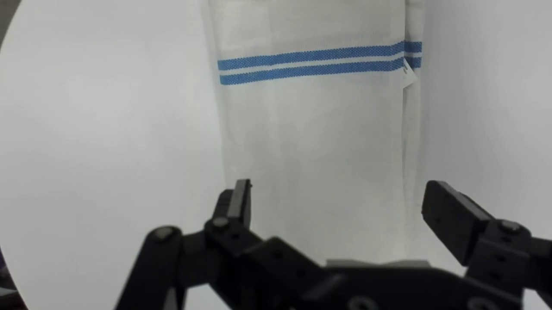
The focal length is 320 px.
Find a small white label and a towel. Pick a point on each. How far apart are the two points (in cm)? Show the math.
Small white label: at (411, 79), depth ≈ 31.6 cm
Towel: at (315, 98), depth ≈ 33.7 cm
Offset across the image ≈ 9.4 cm
Depth offset = 33.7 − 31.6 = 2.1 cm
Total distance = √(offset across the image² + depth offset²) = √(9.4² + 2.1²) = 9.6 cm
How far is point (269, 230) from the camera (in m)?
0.391
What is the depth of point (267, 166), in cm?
36.8
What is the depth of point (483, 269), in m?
0.088
